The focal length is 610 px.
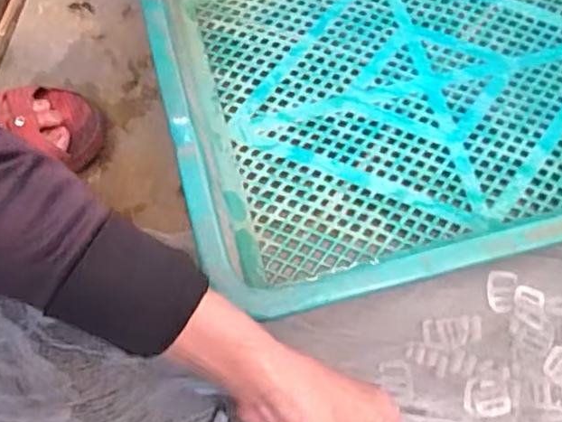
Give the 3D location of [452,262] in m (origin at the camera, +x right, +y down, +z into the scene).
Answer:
(0.109, 0.031, 0.397)

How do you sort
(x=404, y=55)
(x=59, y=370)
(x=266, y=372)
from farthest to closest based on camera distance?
(x=404, y=55) → (x=59, y=370) → (x=266, y=372)

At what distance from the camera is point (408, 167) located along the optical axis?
54.0cm

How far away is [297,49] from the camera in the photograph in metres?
0.571

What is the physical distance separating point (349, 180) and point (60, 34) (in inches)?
12.23

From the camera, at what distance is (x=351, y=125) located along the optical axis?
1.798ft

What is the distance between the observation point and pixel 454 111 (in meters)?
0.561

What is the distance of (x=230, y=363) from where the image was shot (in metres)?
0.342

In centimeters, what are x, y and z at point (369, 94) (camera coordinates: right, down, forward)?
(8.1, -10.9, 55.9)

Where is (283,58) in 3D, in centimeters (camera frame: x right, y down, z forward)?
(0.2, -14.5, 56.7)

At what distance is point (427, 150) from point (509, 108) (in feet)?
0.295

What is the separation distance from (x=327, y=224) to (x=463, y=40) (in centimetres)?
23.3

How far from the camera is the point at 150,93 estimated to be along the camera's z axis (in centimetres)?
56.0

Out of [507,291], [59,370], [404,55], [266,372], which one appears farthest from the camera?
[404,55]

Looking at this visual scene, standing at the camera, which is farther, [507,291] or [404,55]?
[404,55]

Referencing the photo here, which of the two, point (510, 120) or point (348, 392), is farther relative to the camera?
point (510, 120)

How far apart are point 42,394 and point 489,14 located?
524 mm

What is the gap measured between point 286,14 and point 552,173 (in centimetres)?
28.5

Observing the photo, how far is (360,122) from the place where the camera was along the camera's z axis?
21.64 inches

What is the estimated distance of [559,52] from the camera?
0.590m

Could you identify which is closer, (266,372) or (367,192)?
(266,372)

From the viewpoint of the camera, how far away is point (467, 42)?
58.8 cm

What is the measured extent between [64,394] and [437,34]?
45.6cm
